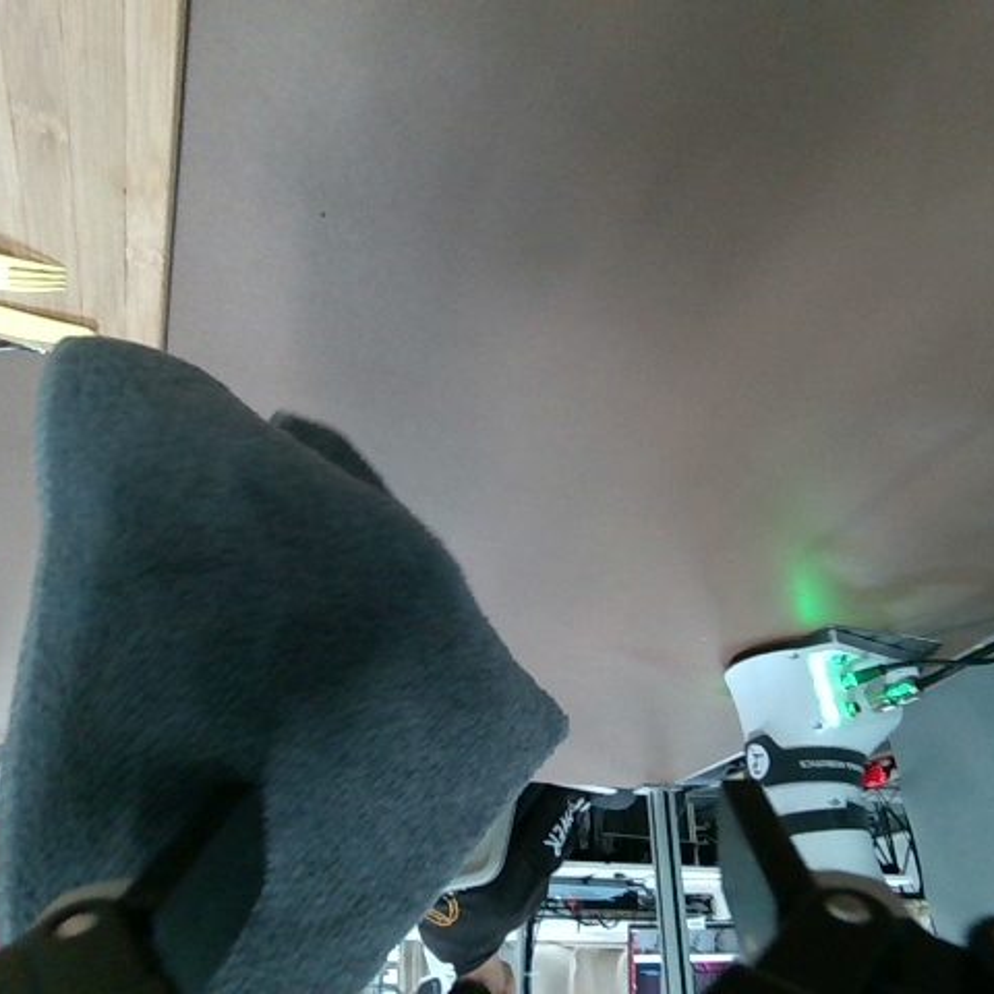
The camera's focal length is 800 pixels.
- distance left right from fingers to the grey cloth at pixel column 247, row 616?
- 5.2 cm to the left to line up with the grey cloth at pixel column 247, row 616.
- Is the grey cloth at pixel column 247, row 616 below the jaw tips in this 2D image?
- No.
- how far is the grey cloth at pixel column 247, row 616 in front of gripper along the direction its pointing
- 0.9 cm more.
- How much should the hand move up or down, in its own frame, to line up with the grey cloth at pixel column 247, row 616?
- The up/down move of the end effector in its own frame that lines it up with the grey cloth at pixel column 247, row 616 is 3.5 cm up.
